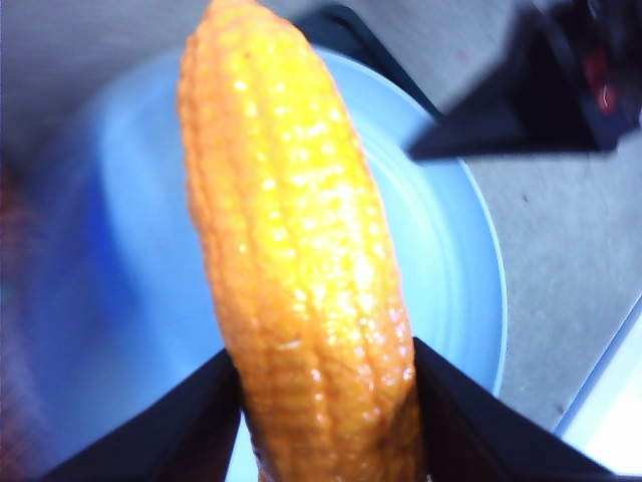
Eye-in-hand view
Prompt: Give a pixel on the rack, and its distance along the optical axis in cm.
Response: I don't see a rack.

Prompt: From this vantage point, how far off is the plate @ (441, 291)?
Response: 32.0 cm

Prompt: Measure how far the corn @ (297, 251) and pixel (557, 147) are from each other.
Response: 15.4 cm

